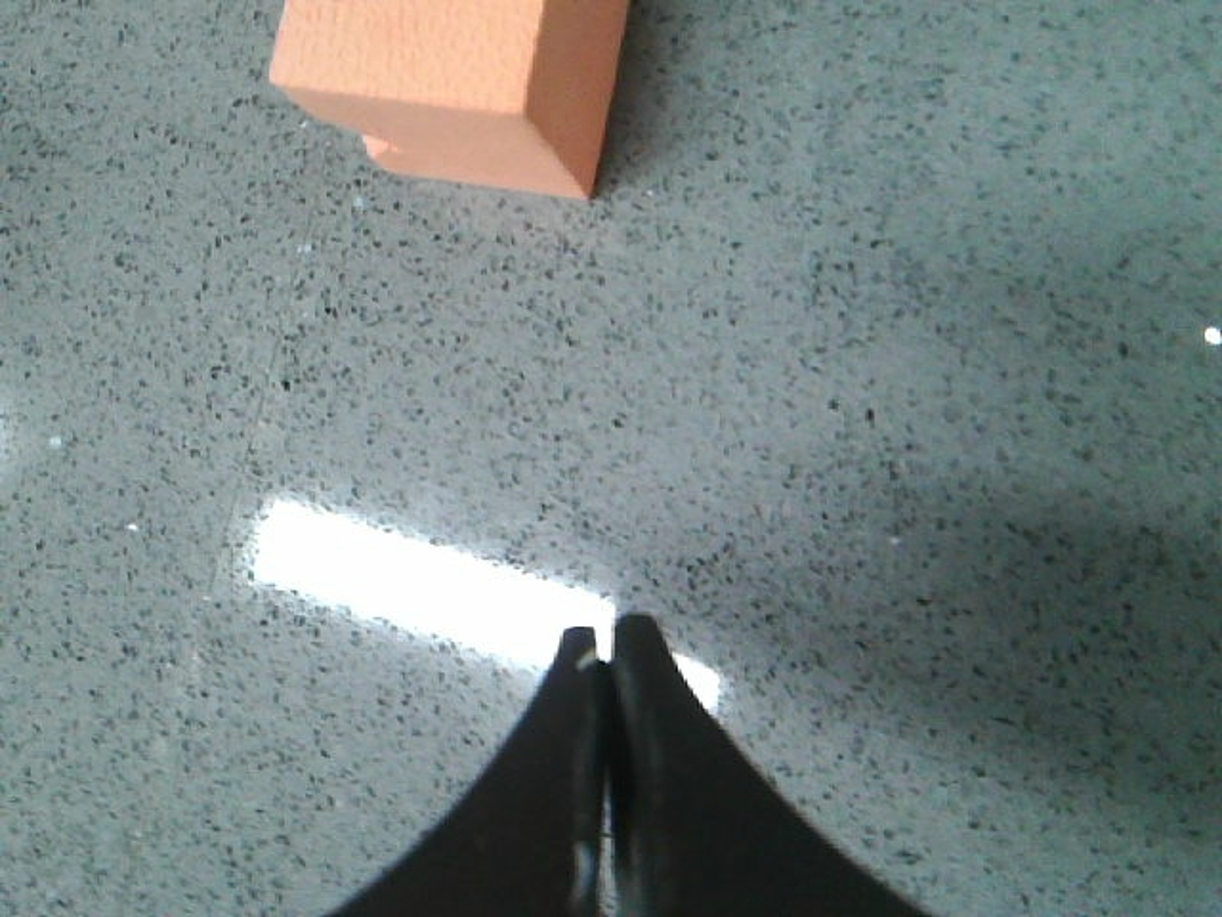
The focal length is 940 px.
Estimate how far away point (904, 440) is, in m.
0.234
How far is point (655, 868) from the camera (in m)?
0.068
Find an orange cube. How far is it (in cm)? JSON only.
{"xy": [464, 90], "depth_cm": 19.5}
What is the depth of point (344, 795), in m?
0.259
